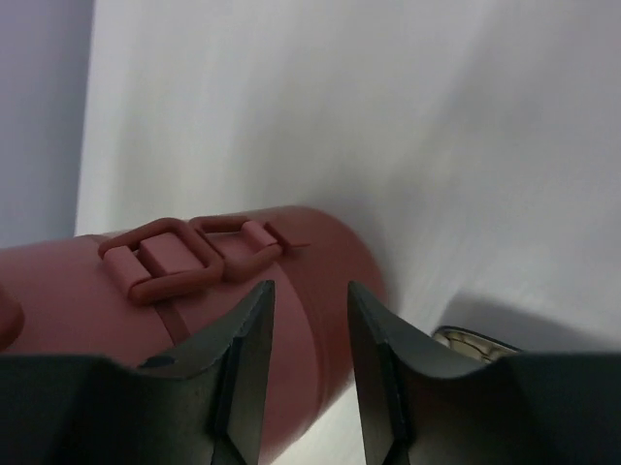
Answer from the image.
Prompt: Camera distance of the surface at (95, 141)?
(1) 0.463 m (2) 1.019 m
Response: 1

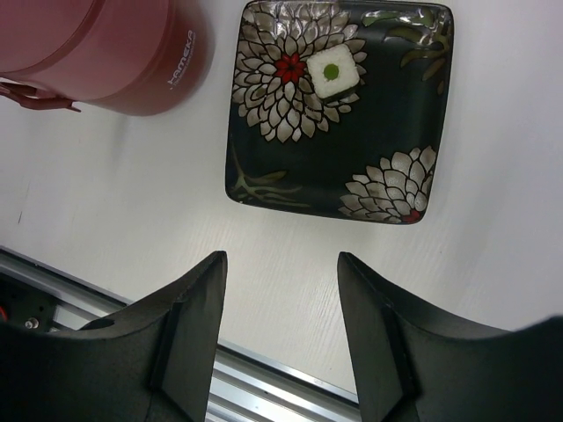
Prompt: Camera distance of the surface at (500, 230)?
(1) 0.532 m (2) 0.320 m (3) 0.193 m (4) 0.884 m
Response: 2

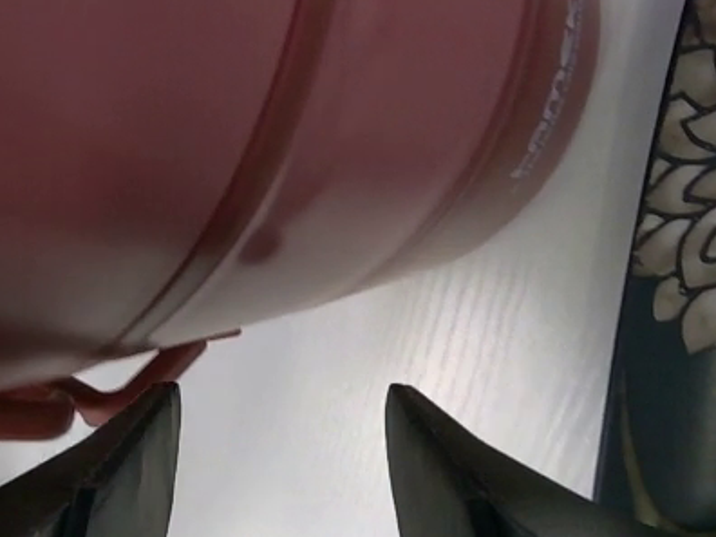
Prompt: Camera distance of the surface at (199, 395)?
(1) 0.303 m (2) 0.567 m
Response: 1

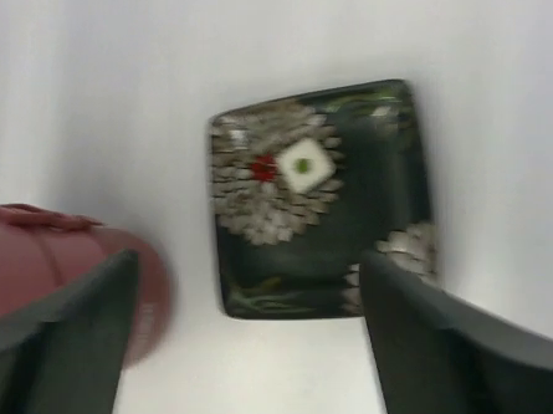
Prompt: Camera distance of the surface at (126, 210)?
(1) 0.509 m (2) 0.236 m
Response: 1

